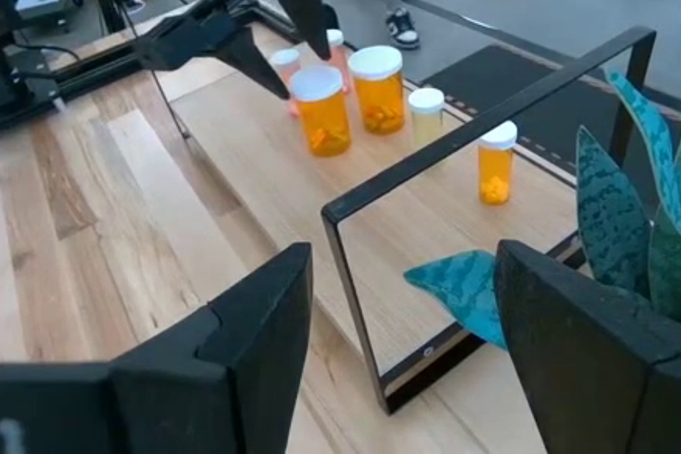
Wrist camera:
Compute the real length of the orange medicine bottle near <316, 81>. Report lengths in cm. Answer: Around 7.6 centimeters.
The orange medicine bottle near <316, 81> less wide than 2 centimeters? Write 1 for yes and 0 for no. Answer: 0
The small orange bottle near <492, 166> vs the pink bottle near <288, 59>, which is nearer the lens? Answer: The small orange bottle.
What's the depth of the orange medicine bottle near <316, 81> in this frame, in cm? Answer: Around 40.2 centimeters.
